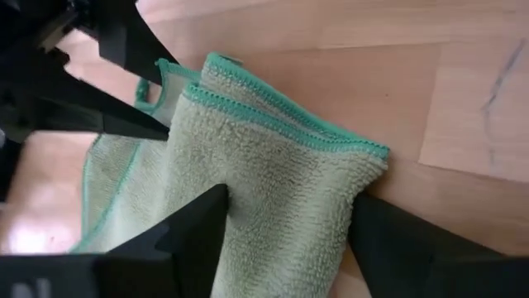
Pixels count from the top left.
How far are the gripper fingertips from the cloth at pixel [294, 165], in centimeters? Digits only. 1.2
